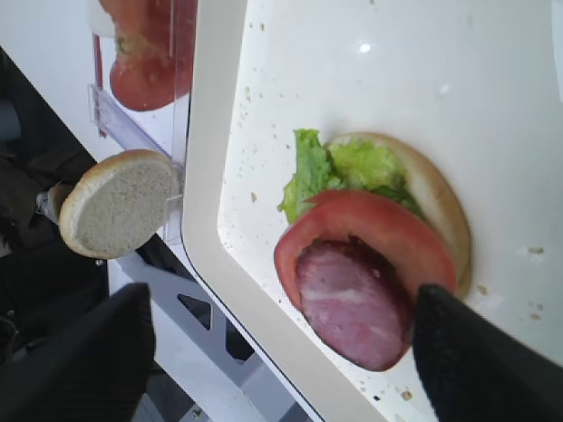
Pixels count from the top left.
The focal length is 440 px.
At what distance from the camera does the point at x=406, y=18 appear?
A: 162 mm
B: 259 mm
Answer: A
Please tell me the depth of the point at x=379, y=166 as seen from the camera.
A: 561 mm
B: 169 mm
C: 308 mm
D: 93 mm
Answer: B
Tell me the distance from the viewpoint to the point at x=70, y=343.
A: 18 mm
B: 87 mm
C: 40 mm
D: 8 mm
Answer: B
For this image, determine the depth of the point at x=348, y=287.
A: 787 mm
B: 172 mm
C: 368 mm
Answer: B
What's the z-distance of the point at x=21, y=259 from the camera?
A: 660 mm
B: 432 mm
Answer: B
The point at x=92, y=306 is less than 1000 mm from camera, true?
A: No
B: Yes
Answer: B
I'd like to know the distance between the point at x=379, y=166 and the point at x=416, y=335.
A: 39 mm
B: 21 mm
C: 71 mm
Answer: C
